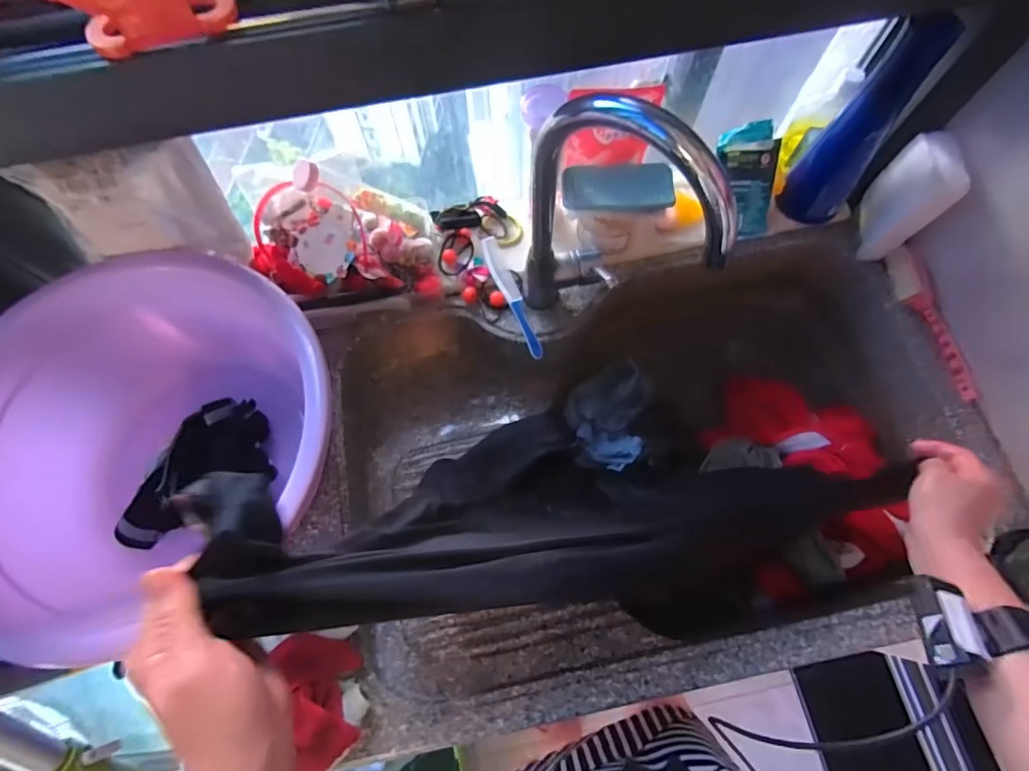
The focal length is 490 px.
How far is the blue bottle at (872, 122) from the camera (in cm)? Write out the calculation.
Edge pixels: (951, 11), (793, 221)
Real size ~ 31.6 cm
Size in the image = sqrt((951 - 793)**2 + (221 - 11)**2) = 263 px
Distance from the camera = focal length * real size / size in the image = 490 * 31.6 / 263 = 58.9 cm
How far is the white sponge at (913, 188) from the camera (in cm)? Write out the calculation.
Edge pixels: (857, 254), (966, 167)
Real size ~ 18.2 cm
Size in the image = sqrt((966 - 857)**2 + (254 - 167)**2) = 139 px
Distance from the camera = focal length * real size / size in the image = 490 * 18.2 / 139 = 64.2 cm
